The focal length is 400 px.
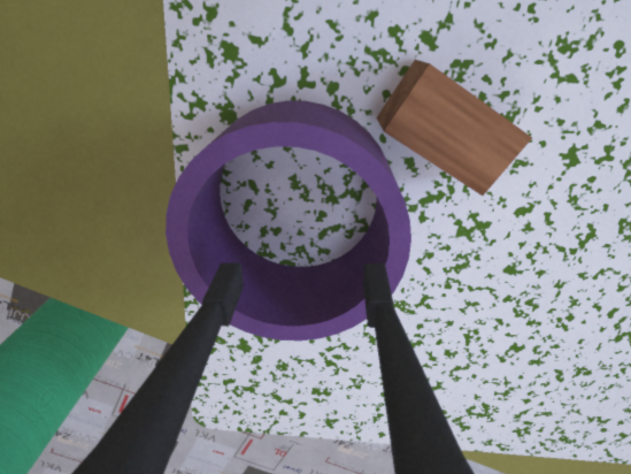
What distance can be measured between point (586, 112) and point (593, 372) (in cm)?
15.9

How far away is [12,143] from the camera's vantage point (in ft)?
0.61

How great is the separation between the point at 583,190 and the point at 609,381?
0.438 ft

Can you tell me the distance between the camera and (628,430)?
0.847 ft

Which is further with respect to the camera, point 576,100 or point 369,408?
point 369,408

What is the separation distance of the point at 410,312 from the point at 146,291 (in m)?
0.15

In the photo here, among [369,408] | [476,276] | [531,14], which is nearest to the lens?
[531,14]

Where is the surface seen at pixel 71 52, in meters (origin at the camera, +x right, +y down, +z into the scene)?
(-0.102, -0.077, 0.167)

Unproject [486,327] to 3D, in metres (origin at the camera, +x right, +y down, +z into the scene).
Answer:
(0.097, 0.051, 0.224)

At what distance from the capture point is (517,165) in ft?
0.59

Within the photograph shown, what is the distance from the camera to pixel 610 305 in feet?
0.70

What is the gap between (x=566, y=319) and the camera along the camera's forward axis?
0.22 metres

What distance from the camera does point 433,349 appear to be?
0.23m

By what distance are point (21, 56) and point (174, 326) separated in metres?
0.15

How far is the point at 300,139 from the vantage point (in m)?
0.13

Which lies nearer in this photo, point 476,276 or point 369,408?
point 476,276

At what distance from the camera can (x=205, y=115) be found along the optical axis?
0.579ft
